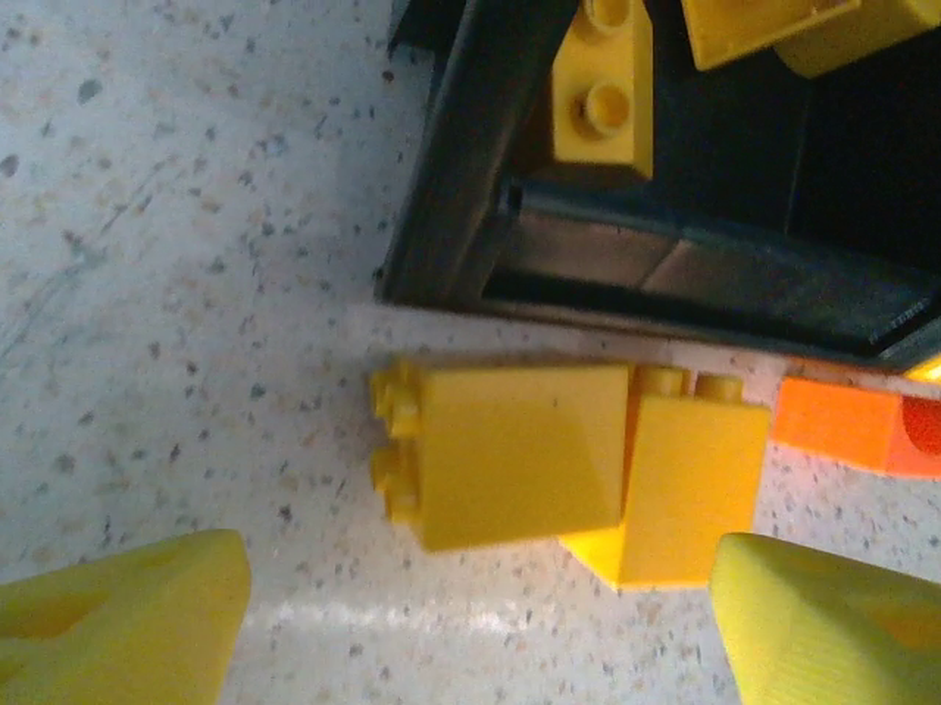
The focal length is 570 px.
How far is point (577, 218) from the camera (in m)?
0.085
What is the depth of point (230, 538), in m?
0.089
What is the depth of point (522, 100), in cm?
6.4
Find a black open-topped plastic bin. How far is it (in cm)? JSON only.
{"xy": [825, 213], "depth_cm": 13.9}
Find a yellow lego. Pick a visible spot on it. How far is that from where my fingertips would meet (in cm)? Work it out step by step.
Where the fingertips would meet: at (478, 561), depth ≈ 9.3 cm
Yellow lego: at (505, 454), depth ≈ 9.8 cm
Ahead = object depth - fingertip depth = 9.8 - 9.3 = 0.5 cm
Right of the fingertips ≈ 0.5 cm
Down from the fingertips ≈ -1.7 cm
Distance = sqrt(ahead^2 + right^2 + down^2) = sqrt(0.5^2 + 0.5^2 + (-1.7)^2) = 1.8 cm
